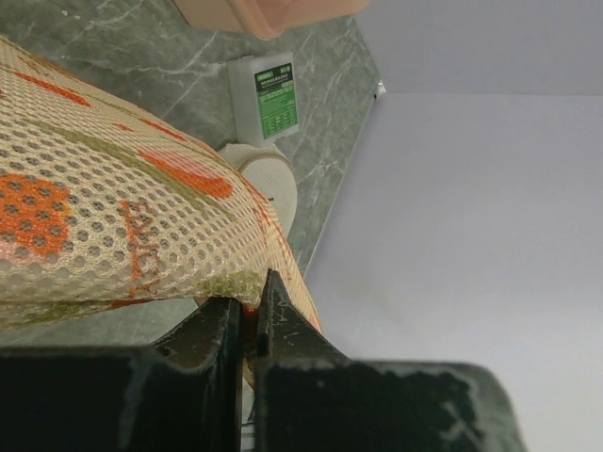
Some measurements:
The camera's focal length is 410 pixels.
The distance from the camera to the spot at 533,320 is 61.0 cm.
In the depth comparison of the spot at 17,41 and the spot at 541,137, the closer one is the spot at 17,41.
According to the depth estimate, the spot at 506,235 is 67.1 cm from the camera.
